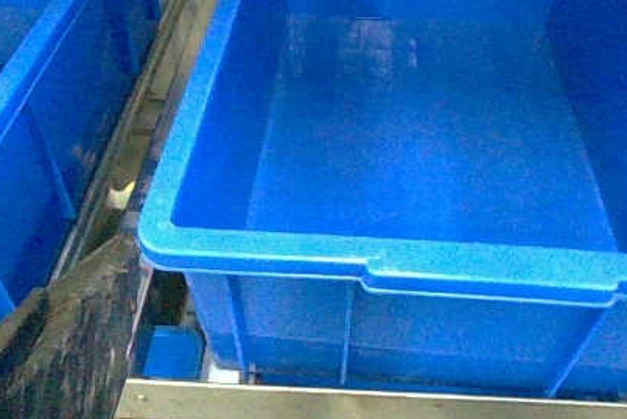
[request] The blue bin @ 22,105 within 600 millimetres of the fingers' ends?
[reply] yes
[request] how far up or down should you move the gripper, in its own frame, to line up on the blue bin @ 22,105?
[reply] 123 millimetres down
